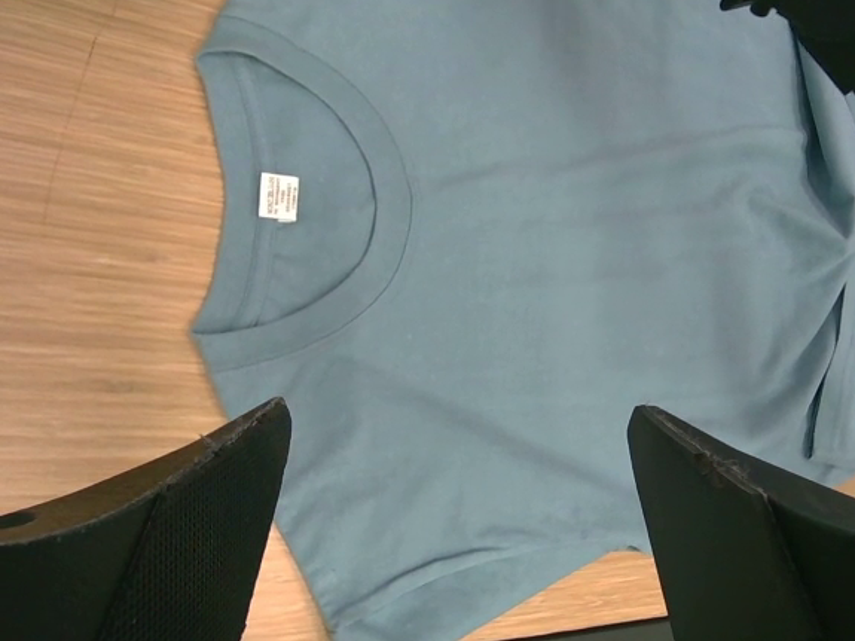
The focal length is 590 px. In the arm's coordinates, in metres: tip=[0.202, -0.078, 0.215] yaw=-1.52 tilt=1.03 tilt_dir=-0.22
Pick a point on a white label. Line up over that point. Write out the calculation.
White label: pixel (278, 189)
Where the gripper would land: (318, 403)
Offset right in the image ≈ -0.027 m
Offset up in the image ≈ 0.121 m
Image right, in the arm's axes = (cos(yaw), sin(yaw)) = (cos(-1.52), sin(-1.52)) = (0.051, -0.999)
Image up, in the arm's axes = (-sin(yaw), cos(yaw)) = (0.999, 0.051)
Move = offset right * image right + offset up * image up = -0.027 * (0.051, -0.999) + 0.121 * (0.999, 0.051) = (0.120, 0.033) m
Goal = tip + move = (0.202, -0.078) + (0.120, 0.033) = (0.322, -0.045) m
Length of the move = sqrt(0.120^2 + 0.033^2) = 0.124 m
Already lined up (within 0.02 m)? 0.124 >= 0.02, so no
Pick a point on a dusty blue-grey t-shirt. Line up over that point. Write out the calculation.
Dusty blue-grey t-shirt: pixel (583, 200)
Where the gripper would land: (318, 403)
Offset right in the image ≈ 0.185 m
Offset up in the image ≈ 0.146 m
Image right, in the arm's axes = (cos(yaw), sin(yaw)) = (cos(-1.52), sin(-1.52)) = (0.051, -0.999)
Image up, in the arm's axes = (-sin(yaw), cos(yaw)) = (0.999, 0.051)
Move = offset right * image right + offset up * image up = 0.185 * (0.051, -0.999) + 0.146 * (0.999, 0.051) = (0.155, -0.177) m
Goal = tip + move = (0.202, -0.078) + (0.155, -0.177) = (0.357, -0.255) m
Length of the move = sqrt(0.155^2 + (-0.177)^2) = 0.235 m
Already lined up (within 0.02 m)? 0.235 >= 0.02, so no
